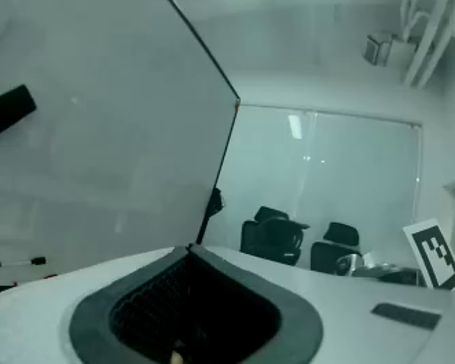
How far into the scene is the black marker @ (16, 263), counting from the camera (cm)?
Approx. 30.4 centimetres.
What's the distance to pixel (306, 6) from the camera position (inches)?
Approx. 76.8 inches.
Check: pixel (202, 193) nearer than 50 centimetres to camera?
No.
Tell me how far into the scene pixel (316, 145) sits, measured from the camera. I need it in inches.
Approx. 92.1 inches.
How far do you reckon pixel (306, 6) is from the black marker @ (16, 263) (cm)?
Approx. 313.8 centimetres.
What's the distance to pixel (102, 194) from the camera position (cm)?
Approx. 48.0 centimetres.
